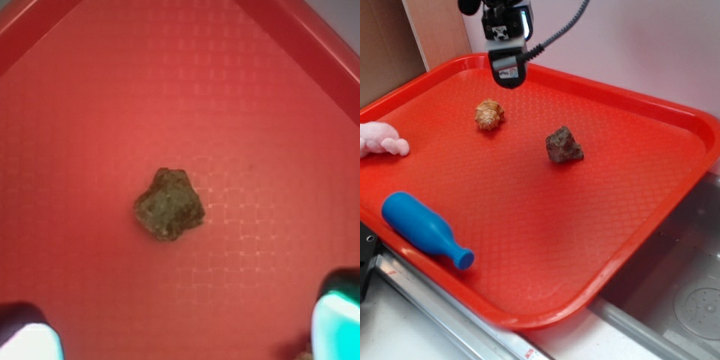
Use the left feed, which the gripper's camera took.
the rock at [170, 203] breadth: 3.1cm
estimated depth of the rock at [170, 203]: 16.2cm
